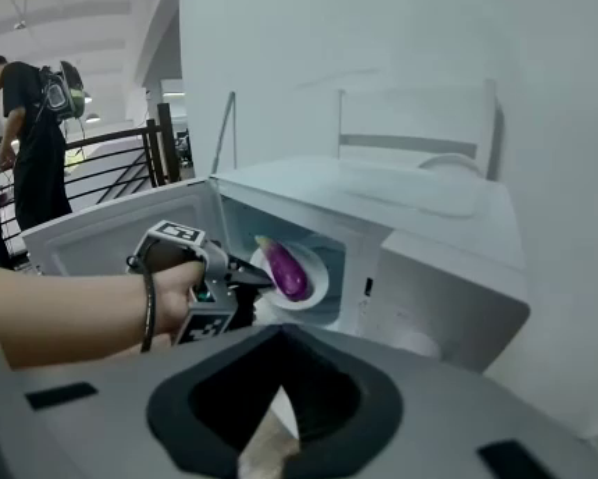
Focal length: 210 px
The distance from the camera to the surface at (98, 123) is 3459 mm.
The surface at (159, 266) lies at a distance from the surface at (98, 123) of about 6517 mm.
Looking through the camera, the surface at (317, 60) is about 454 mm away.
The camera sees the surface at (134, 162) at a depth of 2048 mm.
The real-world distance between the surface at (317, 60) and the surface at (426, 240) is approximately 579 mm.
Between the surface at (426, 240) and the surface at (159, 266), the one more in the foreground is the surface at (426, 240).
